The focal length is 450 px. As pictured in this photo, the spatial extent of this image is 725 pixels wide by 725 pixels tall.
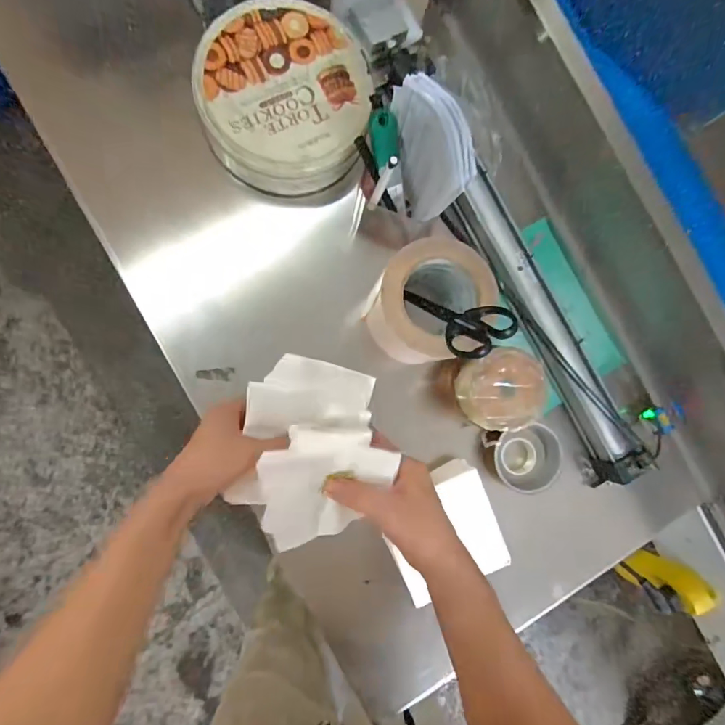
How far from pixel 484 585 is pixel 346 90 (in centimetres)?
50.2

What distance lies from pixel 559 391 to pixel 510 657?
308 millimetres

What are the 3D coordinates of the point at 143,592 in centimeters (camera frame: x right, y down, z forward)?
(-16.3, 17.1, 33.4)

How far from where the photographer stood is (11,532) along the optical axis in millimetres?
1164

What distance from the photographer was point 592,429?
533 millimetres

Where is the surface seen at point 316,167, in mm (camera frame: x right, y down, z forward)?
(-49, -207, 482)

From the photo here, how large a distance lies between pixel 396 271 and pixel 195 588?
1.152m

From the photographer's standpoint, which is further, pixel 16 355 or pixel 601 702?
pixel 601 702

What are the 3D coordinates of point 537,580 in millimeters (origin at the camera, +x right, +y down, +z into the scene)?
(227, 284, 585)

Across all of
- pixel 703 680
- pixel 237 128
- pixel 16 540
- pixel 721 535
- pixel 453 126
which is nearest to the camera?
pixel 453 126

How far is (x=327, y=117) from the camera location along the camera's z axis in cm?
48.2

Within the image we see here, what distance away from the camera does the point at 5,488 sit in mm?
1168

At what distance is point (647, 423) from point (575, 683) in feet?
4.204

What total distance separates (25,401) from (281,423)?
1114 millimetres

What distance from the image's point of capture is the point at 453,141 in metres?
0.388

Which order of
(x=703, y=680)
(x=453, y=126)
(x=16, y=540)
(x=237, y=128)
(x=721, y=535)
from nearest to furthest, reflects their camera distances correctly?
(x=453, y=126)
(x=237, y=128)
(x=721, y=535)
(x=16, y=540)
(x=703, y=680)

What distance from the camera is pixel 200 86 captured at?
465 millimetres

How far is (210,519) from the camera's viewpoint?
1240 mm

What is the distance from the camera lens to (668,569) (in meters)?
0.687

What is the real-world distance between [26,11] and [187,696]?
4.700ft

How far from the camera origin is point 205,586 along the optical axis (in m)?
1.216

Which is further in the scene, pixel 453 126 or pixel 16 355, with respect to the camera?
pixel 16 355

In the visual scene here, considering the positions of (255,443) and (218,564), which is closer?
(255,443)
